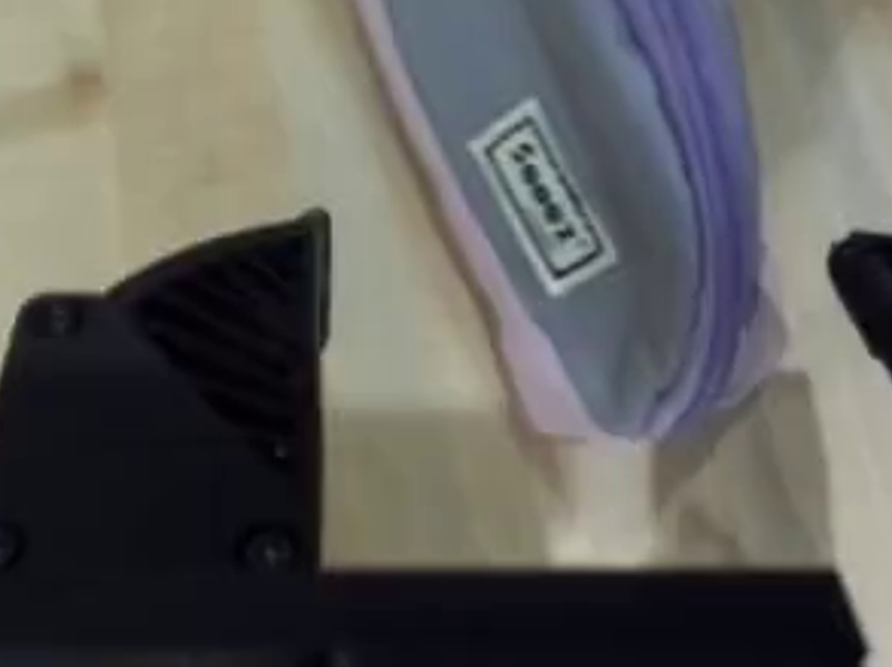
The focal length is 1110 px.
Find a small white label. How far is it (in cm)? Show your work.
Pixel: (558, 226)
Edges: (499, 118), (587, 282)
Size in the image = sqrt((587 - 499)^2 + (282 - 118)^2) = 186 px
Physical size ≈ 4.2 cm
Distance = focal length * physical size / size in the image = 1110 * 4.2 / 186 = 25.1 cm
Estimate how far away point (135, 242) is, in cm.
29.4
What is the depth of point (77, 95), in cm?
30.5
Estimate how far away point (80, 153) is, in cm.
30.0
